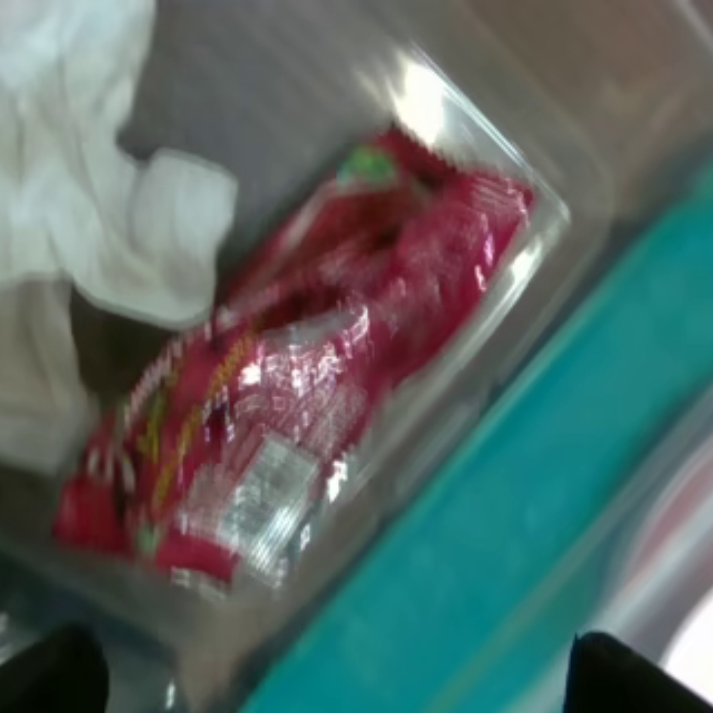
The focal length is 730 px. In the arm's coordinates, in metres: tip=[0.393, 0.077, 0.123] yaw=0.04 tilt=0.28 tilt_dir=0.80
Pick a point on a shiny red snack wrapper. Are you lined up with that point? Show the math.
Shiny red snack wrapper: pixel (210, 471)
Spot straight below the gripper: (255, 425)
Gap right in the image ≈ -0.012 m
Gap up in the image ≈ -0.013 m
Image right, in the arm's axes = (cos(yaw), sin(yaw)) = (cos(0.04), sin(0.04)) = (0.999, 0.040)
Image up, in the arm's axes = (-sin(yaw), cos(yaw)) = (-0.040, 0.999)
Move = gap right · image right + gap up · image up = -0.012 · (0.999, 0.040) + (-0.013) · (-0.040, 0.999) = (-0.011, -0.013) m
Target = tip + move = (0.393, 0.077) + (-0.011, -0.013) = (0.382, 0.064) m
Distance to move = √((-0.011)² + (-0.013)²) = 0.017 m
Lined up (within 0.02 m)? 0.017 < 0.02, so yes
